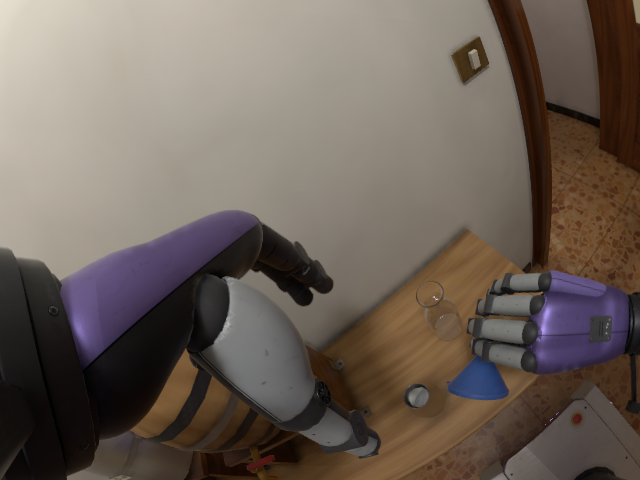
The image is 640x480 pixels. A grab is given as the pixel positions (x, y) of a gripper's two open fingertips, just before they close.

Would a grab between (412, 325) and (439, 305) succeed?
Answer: No

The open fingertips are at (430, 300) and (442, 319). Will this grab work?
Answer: Yes

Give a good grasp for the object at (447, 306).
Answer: [[423, 316], [449, 295]]

